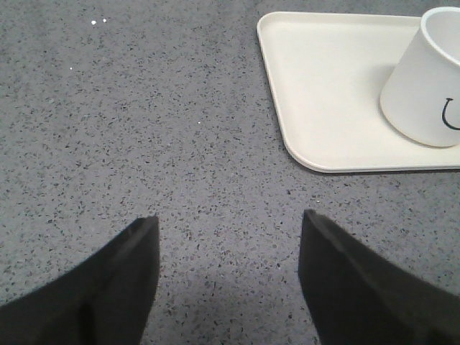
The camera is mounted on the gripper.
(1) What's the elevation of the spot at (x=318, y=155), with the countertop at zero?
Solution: ~0.0 cm
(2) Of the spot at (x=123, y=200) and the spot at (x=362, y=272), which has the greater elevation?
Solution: the spot at (x=362, y=272)
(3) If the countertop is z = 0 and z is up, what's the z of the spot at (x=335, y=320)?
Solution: ~14.3 cm
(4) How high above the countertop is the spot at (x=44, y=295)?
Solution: ~16.0 cm
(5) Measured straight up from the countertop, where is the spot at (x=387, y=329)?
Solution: ~16.5 cm
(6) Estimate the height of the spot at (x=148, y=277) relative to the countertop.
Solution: ~13.2 cm
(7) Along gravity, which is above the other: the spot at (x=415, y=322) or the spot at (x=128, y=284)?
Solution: the spot at (x=415, y=322)
